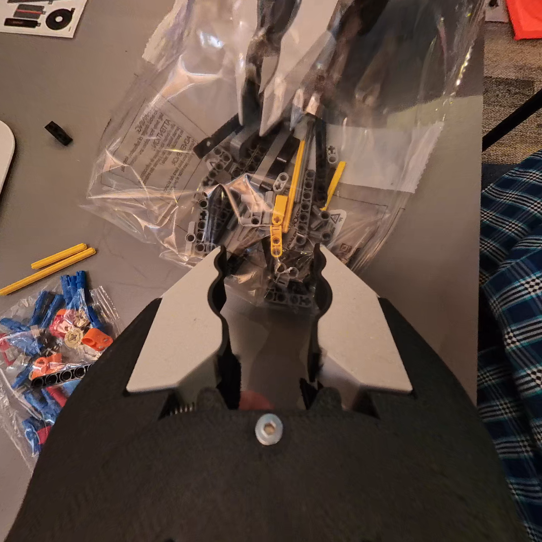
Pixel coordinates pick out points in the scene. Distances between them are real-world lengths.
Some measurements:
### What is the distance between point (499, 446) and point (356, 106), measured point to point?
About 10 inches

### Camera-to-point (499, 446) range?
About 6 inches

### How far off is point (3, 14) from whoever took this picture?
About 8 inches

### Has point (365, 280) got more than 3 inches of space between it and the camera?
Yes

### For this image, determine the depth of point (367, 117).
About 7 inches

